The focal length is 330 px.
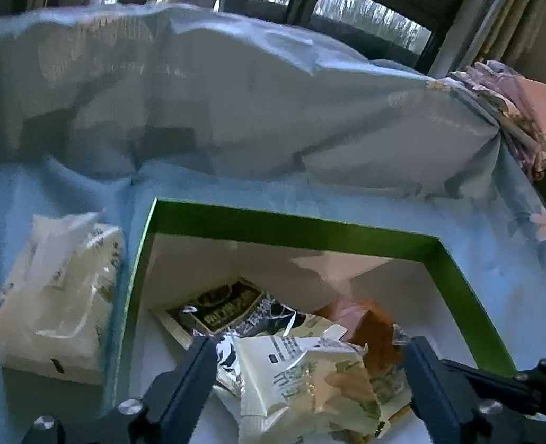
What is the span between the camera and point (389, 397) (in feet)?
0.673

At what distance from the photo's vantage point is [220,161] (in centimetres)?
43.1

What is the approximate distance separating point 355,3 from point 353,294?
3.996 ft

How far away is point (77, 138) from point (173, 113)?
0.138 meters

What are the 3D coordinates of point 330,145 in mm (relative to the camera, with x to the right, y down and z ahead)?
(88, -122, 499)

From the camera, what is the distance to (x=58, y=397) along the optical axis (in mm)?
159

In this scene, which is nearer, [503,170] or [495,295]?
[495,295]

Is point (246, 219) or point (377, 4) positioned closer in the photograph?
point (246, 219)

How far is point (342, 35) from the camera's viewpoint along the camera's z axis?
1139 millimetres

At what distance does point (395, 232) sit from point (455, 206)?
31.9cm

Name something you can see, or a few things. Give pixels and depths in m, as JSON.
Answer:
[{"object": "dark packet", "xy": [218, 307], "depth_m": 0.240}, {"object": "cream snack packet", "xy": [308, 389], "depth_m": 0.143}, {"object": "tissue pack", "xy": [54, 299], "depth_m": 0.164}, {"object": "orange packet", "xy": [367, 325], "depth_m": 0.214}, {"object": "green-rimmed box", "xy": [292, 230], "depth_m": 0.271}]

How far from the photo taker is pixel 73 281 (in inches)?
7.09

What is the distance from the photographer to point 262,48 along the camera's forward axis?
1.435 feet

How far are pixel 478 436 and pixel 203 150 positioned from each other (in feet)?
1.429

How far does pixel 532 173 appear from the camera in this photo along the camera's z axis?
0.660 metres

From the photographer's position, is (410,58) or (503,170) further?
(410,58)

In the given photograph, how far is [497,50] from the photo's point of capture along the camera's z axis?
0.944 m

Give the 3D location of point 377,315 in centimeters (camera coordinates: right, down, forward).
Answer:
(7.5, 6.8, 22.0)
